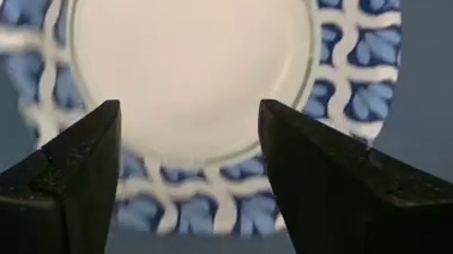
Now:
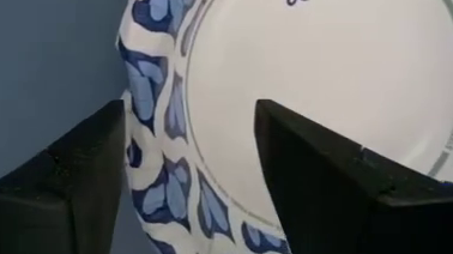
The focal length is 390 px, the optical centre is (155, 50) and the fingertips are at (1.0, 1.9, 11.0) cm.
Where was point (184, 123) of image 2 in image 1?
[81, 97]
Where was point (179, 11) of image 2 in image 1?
[36, 12]
